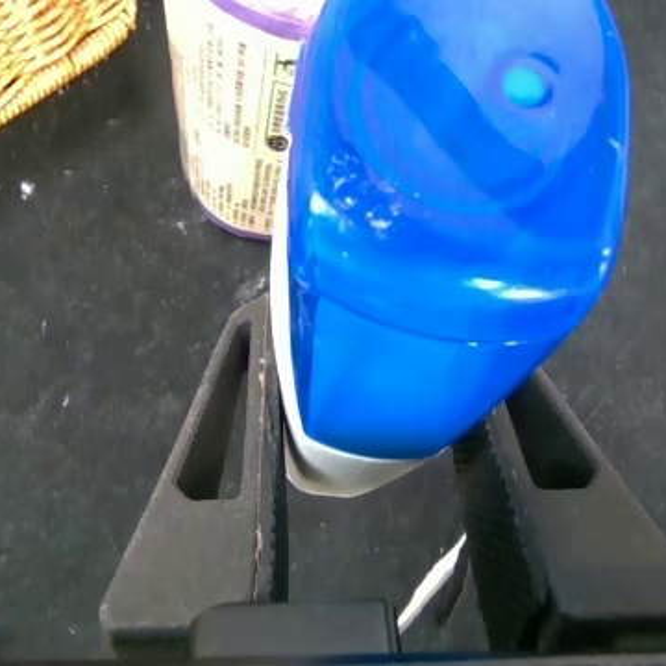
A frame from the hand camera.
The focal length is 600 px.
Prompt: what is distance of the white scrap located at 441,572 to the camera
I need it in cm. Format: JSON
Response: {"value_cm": 20.3}

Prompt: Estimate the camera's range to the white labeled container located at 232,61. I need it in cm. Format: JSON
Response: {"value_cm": 13.2}

